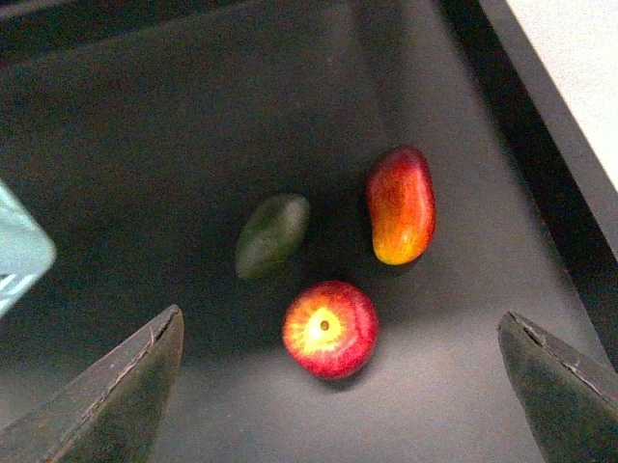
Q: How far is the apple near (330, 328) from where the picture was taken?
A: about 30.2 cm
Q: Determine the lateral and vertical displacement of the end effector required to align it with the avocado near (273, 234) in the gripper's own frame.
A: left 4.2 cm and down 11.0 cm
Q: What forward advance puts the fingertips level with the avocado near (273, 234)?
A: about 23.8 cm
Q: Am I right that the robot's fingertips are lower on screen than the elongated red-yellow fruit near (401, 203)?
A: yes
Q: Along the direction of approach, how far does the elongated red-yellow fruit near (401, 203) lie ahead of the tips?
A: about 24.5 cm
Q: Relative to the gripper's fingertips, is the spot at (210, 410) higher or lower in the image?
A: lower
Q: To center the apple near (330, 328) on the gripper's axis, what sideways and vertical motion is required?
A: right 0.8 cm and down 14.4 cm
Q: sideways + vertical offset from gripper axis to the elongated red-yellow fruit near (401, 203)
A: right 7.5 cm and down 8.0 cm
